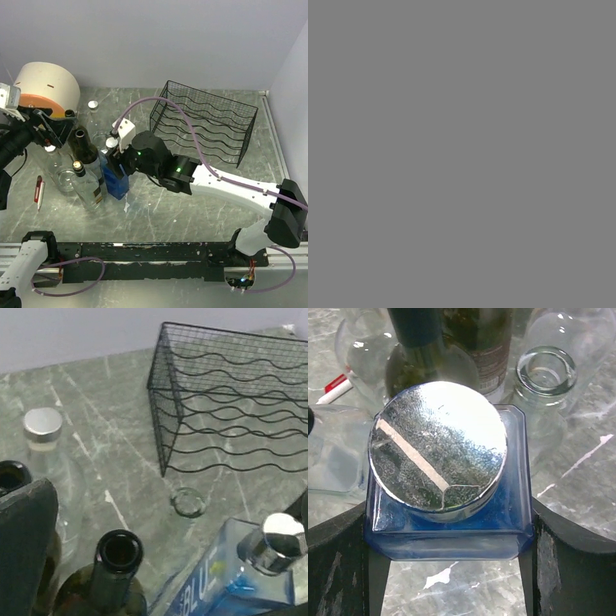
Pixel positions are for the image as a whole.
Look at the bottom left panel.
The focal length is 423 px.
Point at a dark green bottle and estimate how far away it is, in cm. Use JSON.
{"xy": [108, 593], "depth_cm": 27.3}
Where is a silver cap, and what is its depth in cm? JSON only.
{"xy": [280, 538], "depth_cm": 28.1}
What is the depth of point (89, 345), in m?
0.765
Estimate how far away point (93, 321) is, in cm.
73.0
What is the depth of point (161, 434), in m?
0.705
